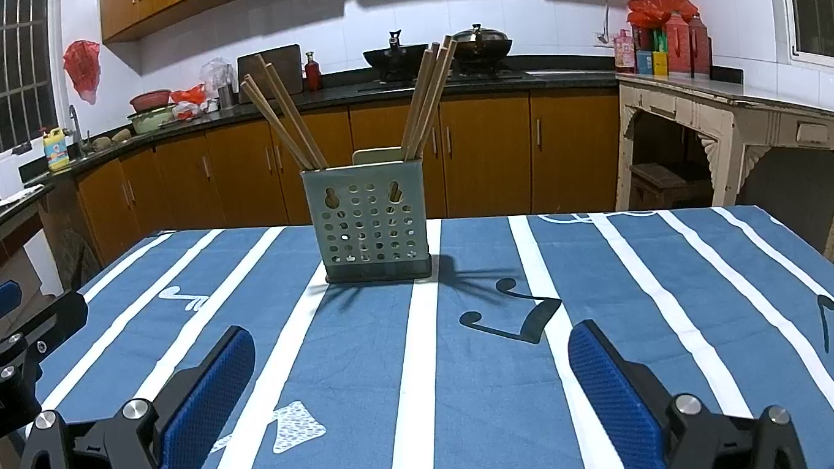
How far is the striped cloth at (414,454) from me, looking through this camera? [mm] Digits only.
227
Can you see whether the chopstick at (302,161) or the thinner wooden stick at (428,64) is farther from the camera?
chopstick
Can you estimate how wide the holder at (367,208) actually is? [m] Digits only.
0.128
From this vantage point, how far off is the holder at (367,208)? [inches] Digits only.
16.2
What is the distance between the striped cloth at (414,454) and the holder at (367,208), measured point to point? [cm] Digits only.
25.9
